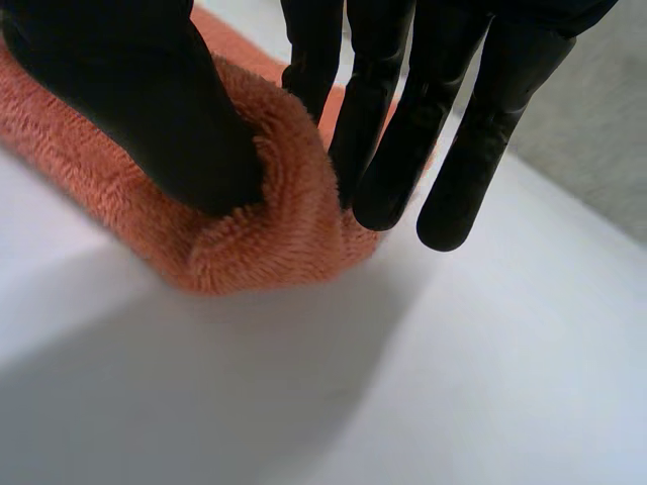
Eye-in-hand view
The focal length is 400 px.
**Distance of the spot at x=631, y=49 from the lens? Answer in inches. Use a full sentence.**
The spot at x=631, y=49 has a depth from the camera of 18.6 inches.

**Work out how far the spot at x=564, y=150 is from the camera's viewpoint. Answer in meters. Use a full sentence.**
The camera is separated from the spot at x=564, y=150 by 0.537 meters.

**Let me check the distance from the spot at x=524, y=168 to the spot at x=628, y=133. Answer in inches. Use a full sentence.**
The 3D distance between the spot at x=524, y=168 and the spot at x=628, y=133 comes to 4.9 inches.

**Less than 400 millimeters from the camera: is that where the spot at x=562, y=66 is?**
no

